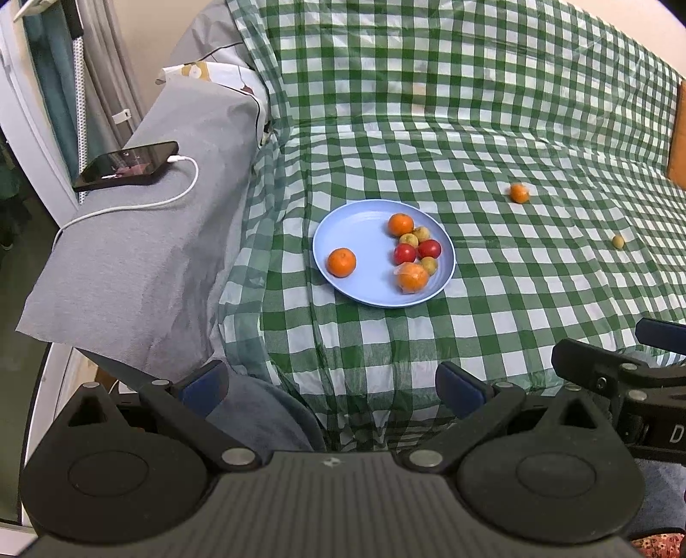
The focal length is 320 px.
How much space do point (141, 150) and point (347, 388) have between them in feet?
1.29

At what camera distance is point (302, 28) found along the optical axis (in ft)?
1.70

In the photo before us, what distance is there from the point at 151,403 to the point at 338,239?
1.291 ft

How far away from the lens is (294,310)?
15.31 inches

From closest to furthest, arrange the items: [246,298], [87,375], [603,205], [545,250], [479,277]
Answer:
[246,298], [479,277], [545,250], [603,205], [87,375]

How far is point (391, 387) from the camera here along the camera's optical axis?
34.1 cm

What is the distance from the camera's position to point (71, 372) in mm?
761

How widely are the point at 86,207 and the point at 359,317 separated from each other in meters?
0.37

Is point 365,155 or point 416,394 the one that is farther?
point 365,155

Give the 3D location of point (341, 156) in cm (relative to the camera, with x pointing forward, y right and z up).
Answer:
(58.2, 1.6, 25.1)

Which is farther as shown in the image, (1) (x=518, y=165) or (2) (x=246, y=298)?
(1) (x=518, y=165)

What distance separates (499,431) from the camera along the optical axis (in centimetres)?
7.0

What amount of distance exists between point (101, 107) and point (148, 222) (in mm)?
674

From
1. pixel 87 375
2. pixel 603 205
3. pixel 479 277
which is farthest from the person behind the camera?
pixel 87 375

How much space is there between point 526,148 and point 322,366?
26.92 inches

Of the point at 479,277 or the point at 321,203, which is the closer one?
the point at 479,277

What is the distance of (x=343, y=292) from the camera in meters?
0.38

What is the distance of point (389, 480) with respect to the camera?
0.05 metres

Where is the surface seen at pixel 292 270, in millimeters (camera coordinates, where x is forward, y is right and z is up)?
(424, -55, 21)

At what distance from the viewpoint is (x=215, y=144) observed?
0.41 m

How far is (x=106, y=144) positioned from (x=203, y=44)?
1.329ft

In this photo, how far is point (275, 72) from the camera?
0.55 metres

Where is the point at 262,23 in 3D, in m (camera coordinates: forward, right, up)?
(0.501, -0.153, 0.565)
